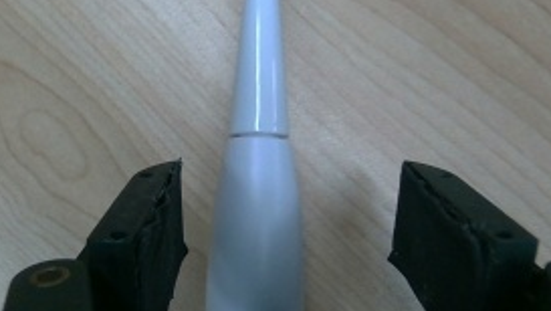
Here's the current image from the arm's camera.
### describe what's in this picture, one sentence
A smooth, pale blue-grey tapered object with a seam around it lies on a light wood-grain surface, with a black gripper jaw on each side.

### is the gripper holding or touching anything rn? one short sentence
No, the jaws are open and not touching anything.

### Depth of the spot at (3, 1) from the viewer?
roughly 5.0 in

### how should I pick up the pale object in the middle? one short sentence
Close the jaws from both sides on its wider, matte lower part, since the glossy upper part tapers and may slip.

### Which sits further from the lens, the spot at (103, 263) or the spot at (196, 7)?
the spot at (196, 7)

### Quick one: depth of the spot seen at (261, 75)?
roughly 4.3 in

